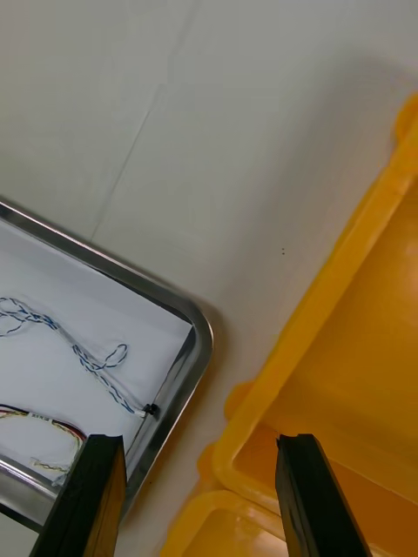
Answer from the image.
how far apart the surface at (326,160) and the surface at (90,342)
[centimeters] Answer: ~23.6 cm
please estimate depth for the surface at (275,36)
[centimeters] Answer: Close to 23.7 cm.
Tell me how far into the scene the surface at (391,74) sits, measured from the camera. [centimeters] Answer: That's 23.3 cm.
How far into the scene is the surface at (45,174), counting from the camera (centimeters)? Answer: Around 27.2 cm.
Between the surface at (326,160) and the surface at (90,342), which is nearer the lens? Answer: Should be the surface at (326,160).
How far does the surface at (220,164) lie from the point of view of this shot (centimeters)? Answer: The camera is 25.6 cm from the surface at (220,164).
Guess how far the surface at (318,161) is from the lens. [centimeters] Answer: Estimated at 24.8 cm.
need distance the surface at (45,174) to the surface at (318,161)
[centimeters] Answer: The distance is about 21.0 cm.
